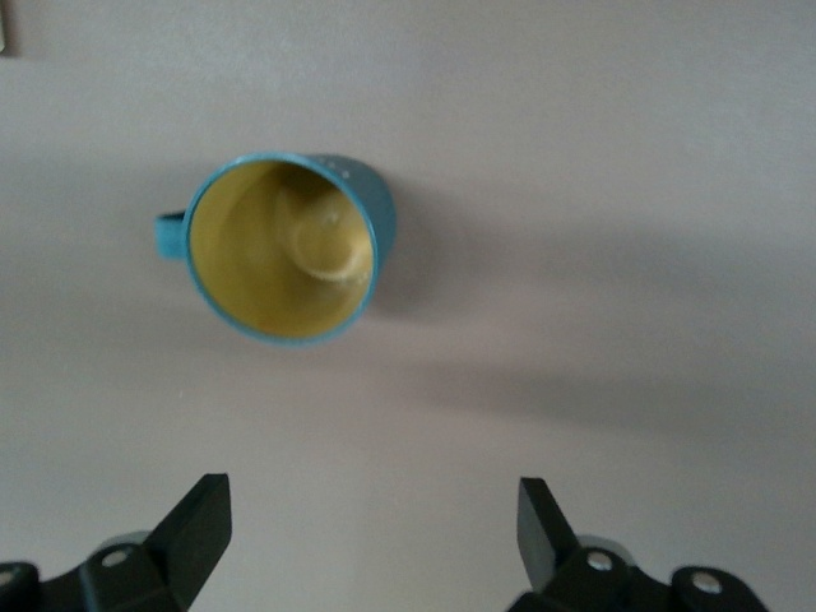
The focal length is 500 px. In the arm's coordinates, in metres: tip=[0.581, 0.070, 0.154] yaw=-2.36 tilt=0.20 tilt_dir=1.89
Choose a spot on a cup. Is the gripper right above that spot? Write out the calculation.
Cup: at (284, 236)
Where the gripper would land: (414, 329)
Gap right in the image: about -0.077 m
Gap up in the image: about 0.060 m
Image right, in the arm's axes = (cos(yaw), sin(yaw)) = (cos(-2.36), sin(-2.36)) = (-0.710, -0.704)
Image up, in the arm's axes = (-sin(yaw), cos(yaw)) = (0.704, -0.710)
Move = gap right * image right + gap up * image up = -0.077 * (-0.710, -0.704) + 0.060 * (0.704, -0.710) = (0.097, 0.012) m
Target = tip + move = (0.581, 0.070) + (0.097, 0.012) = (0.678, 0.082) m
Length of the move = sqrt(0.097^2 + 0.012^2) = 0.098 m
Lined up (within 0.02 m)? 0.098 >= 0.02, so no
